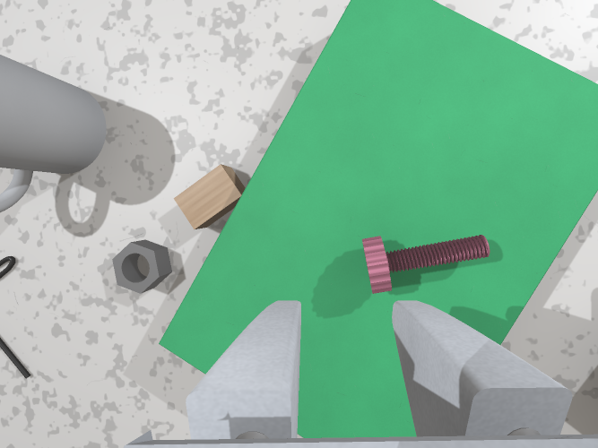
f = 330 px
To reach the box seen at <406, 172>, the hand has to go right.
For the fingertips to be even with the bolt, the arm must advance seven centimetres.
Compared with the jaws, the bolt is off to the right.
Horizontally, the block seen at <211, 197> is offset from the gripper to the left.
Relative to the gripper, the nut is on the left.
